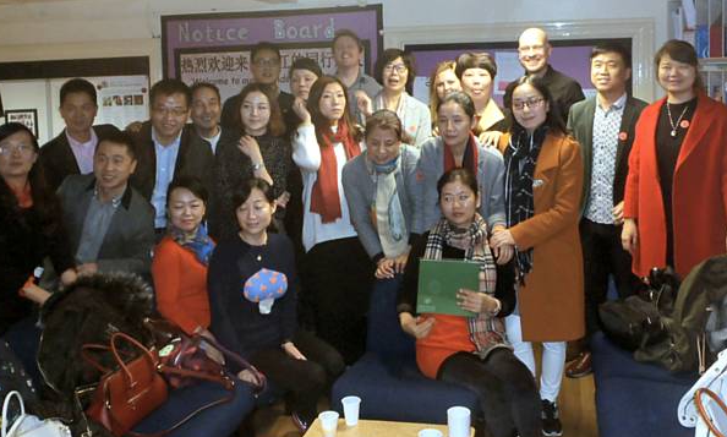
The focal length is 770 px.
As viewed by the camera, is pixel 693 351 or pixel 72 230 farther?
pixel 72 230

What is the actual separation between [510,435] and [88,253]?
212 centimetres

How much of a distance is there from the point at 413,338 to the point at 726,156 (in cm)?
161

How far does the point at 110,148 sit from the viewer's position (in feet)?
12.0

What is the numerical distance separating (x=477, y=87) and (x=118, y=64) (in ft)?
9.26

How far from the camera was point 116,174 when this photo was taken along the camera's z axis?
3.65 metres

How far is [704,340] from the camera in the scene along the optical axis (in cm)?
288

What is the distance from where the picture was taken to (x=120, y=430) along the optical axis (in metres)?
2.69

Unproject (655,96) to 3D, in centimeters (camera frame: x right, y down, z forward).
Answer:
(176, -74, 464)

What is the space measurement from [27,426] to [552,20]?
3735mm

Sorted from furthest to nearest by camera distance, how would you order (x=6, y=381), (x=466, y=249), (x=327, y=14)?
(x=327, y=14) > (x=466, y=249) > (x=6, y=381)

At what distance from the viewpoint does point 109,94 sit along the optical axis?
5527mm

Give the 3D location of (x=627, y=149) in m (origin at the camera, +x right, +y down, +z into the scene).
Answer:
(1.27, -0.33, 3.69)

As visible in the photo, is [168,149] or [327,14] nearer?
[168,149]

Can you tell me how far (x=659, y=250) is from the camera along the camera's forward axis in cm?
354

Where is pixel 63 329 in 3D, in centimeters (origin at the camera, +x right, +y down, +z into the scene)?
(-115, 43, 293)

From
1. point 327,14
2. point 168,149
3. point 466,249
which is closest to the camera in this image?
point 466,249

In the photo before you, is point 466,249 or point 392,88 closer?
point 466,249

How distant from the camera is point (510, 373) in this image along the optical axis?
119 inches

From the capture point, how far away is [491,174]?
3476 mm

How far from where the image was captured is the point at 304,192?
158 inches

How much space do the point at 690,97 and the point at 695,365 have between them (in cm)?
127

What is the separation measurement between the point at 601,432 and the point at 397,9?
3.17 metres
